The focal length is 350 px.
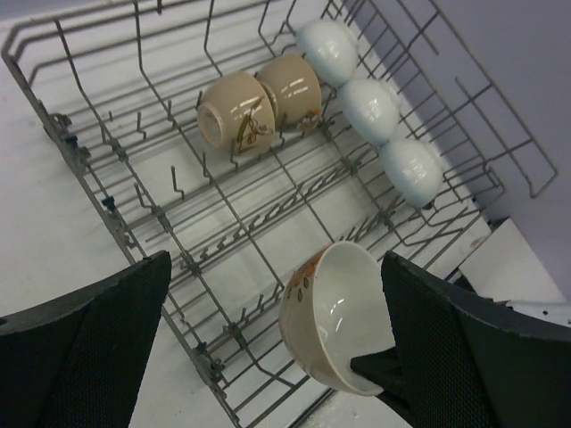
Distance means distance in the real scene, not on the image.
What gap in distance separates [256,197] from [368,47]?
0.45m

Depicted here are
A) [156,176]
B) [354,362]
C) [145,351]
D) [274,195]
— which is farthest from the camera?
[274,195]

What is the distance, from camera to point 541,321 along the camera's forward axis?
8.1 centimetres

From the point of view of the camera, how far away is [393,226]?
23.95 inches

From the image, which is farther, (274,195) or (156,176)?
(274,195)

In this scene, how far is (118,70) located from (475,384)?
600 mm

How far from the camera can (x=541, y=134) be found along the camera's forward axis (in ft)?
1.98

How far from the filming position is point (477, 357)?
0.07m

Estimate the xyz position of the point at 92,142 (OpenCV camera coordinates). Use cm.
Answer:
(-28.1, -10.5, 48.7)

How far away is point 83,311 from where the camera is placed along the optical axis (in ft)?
0.28

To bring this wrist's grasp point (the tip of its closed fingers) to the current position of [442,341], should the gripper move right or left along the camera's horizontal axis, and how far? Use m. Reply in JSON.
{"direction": "right", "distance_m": 0.048}

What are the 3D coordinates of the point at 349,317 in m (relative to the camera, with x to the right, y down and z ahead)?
(0.052, 0.091, 0.312)

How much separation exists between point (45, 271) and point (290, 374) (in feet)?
1.14

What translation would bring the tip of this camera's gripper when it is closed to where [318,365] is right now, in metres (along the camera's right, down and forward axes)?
(0.027, 0.078, 0.091)

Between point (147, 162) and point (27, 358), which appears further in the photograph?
point (147, 162)

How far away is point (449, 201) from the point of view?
0.69 m

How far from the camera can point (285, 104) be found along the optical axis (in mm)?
476

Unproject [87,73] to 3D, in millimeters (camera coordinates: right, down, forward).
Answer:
(-300, -212, 508)

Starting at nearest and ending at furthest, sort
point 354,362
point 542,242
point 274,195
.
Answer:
1. point 354,362
2. point 274,195
3. point 542,242

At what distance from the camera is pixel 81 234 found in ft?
1.48

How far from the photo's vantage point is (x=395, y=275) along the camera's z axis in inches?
5.09

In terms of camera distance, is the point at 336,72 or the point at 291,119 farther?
the point at 336,72

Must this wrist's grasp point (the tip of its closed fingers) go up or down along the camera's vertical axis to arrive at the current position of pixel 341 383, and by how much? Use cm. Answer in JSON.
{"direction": "down", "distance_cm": 9.0}

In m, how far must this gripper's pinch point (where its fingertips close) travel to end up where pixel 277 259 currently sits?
0.38

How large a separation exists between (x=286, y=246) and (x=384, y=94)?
0.28 meters

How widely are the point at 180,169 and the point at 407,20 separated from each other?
0.53 m

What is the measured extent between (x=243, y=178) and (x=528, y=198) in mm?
552
